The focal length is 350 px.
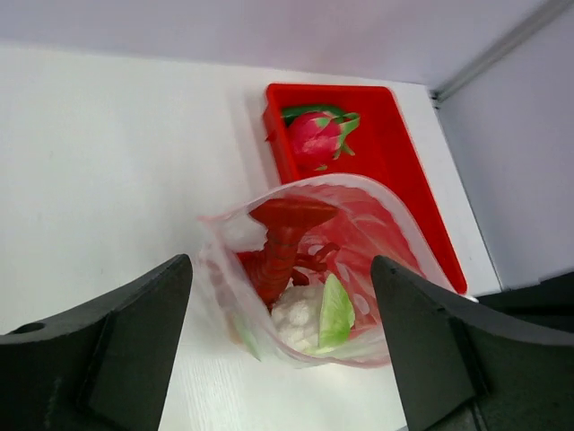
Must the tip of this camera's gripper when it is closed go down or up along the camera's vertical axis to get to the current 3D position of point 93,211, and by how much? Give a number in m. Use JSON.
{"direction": "up", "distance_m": 0.030}

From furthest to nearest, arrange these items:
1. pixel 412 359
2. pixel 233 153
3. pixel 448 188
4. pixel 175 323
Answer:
pixel 448 188 > pixel 233 153 > pixel 175 323 > pixel 412 359

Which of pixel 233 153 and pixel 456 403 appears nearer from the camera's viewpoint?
pixel 456 403

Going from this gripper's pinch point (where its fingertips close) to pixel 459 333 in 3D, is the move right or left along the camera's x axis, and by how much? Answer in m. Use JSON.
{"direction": "right", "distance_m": 0.041}

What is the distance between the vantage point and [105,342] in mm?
80

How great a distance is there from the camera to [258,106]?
0.664 meters

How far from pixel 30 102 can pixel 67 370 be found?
57.4cm

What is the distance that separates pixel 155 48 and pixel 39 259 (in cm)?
38.0

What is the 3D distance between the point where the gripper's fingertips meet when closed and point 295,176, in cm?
41.7

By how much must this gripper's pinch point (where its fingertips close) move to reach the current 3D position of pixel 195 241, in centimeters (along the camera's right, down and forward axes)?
(-13.9, 1.5, 38.5)

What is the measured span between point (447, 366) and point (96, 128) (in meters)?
0.575

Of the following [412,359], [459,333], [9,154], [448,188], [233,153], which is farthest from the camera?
[448,188]

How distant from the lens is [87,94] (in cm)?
53.3

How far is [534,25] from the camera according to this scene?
2.388 ft

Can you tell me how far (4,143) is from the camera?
0.467 m

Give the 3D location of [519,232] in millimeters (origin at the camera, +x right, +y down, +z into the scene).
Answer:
(540, 31, 808)

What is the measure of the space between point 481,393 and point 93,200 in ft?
1.736

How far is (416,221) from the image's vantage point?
69.9 cm

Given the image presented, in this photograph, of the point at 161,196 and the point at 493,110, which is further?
the point at 493,110

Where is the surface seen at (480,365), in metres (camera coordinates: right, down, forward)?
(0.039, 0.030, 0.070)

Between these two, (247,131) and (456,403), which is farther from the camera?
(247,131)

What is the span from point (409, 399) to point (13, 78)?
636mm

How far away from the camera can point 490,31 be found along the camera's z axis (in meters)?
0.750

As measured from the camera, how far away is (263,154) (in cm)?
63.4

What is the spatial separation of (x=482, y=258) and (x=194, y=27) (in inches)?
29.77

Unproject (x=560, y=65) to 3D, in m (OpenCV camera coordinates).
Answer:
(0.555, -0.314, 0.708)

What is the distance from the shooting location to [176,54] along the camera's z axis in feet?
1.994
